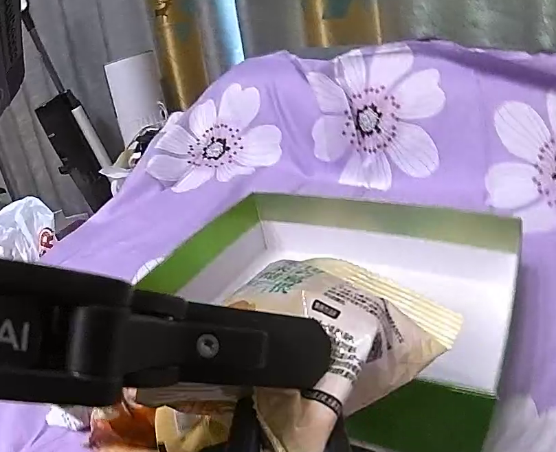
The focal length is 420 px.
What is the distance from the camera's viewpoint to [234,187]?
63.3cm

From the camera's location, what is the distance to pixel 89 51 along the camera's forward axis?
4.675ft

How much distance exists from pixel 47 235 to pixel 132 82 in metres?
0.570

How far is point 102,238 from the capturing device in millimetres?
574

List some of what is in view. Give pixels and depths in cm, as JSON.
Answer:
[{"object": "cream packet", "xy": [358, 319], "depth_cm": 11.5}, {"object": "box", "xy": [419, 421], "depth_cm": 19.4}]

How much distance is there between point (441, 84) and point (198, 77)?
0.908 m

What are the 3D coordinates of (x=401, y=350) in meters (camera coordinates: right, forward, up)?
(0.039, 0.125, -0.038)

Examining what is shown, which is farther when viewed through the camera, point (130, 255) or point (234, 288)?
point (130, 255)

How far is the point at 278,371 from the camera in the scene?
9.6 centimetres

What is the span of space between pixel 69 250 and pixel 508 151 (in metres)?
0.621

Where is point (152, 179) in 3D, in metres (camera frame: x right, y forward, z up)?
(-0.210, 0.689, 0.083)

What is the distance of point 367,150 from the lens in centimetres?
62.0

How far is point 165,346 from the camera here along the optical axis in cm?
7.0

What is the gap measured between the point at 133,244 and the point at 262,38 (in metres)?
0.813

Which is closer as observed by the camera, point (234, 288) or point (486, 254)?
point (486, 254)

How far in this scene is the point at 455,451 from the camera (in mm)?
191

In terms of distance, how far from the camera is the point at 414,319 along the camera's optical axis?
13.2cm
